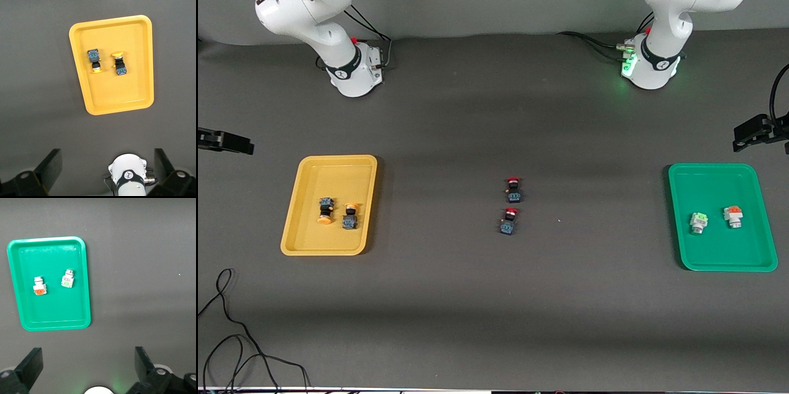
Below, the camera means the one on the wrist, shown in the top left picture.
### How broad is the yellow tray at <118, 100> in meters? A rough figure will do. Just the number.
0.26

